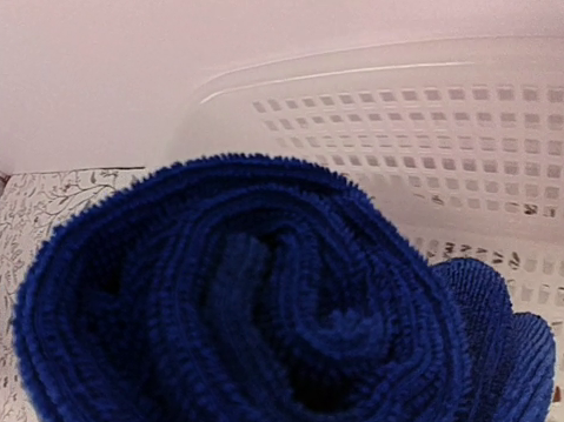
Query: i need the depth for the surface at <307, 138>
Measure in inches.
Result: 8.8
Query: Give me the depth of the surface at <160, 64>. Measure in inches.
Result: 9.0
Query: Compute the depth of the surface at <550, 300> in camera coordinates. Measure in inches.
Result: 6.9
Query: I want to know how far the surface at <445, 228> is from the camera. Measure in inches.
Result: 8.8
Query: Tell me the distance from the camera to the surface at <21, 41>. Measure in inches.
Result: 9.3
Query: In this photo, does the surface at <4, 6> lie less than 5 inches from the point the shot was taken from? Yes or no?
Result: no
